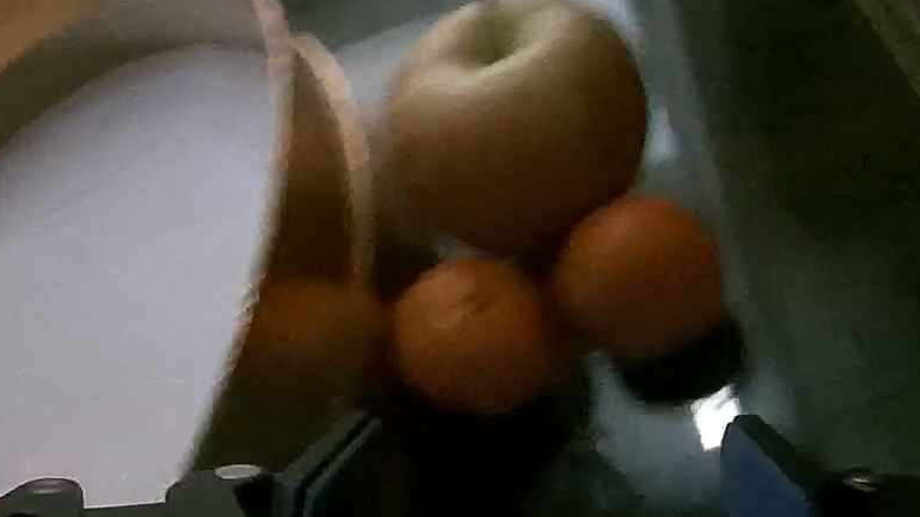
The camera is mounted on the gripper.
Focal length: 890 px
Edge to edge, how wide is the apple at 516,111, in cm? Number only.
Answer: 7.4
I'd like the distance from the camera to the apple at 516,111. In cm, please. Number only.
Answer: 22.1
